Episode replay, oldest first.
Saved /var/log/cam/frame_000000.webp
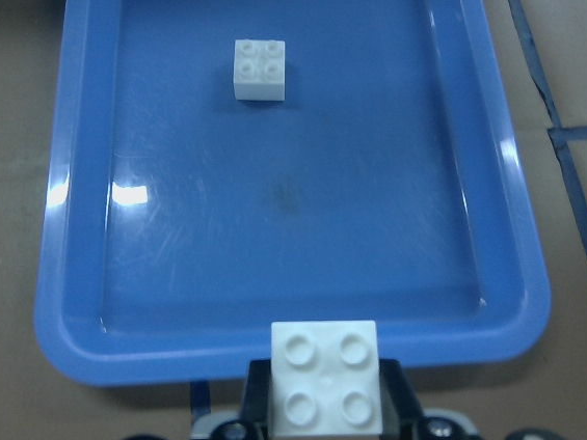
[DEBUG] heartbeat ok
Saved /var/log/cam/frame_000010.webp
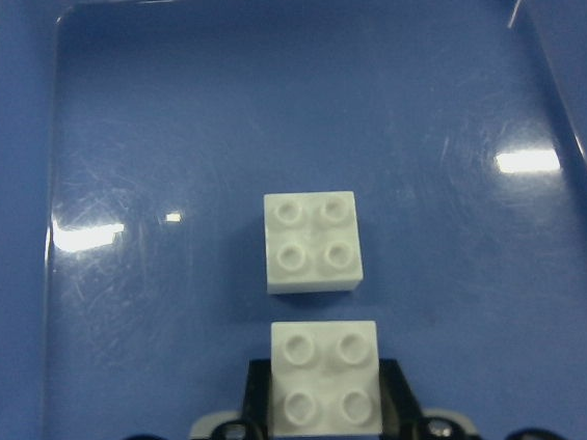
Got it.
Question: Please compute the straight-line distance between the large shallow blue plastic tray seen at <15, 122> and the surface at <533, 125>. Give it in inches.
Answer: 8.2

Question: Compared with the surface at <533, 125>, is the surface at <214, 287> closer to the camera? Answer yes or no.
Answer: Yes

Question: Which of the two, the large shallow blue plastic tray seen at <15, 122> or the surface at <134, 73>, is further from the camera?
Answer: surface at <134, 73>

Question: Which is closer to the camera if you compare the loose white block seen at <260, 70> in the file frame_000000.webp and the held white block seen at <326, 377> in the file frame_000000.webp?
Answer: held white block

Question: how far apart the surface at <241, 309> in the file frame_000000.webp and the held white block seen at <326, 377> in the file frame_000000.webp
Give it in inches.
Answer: 5.4

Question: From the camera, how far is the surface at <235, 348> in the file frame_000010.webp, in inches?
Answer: 6.7

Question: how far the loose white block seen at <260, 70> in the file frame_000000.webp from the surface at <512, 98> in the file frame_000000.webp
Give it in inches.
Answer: 6.7

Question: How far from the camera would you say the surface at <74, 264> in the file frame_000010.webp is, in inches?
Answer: 7.0

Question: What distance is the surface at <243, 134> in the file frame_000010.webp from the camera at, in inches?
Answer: 7.8

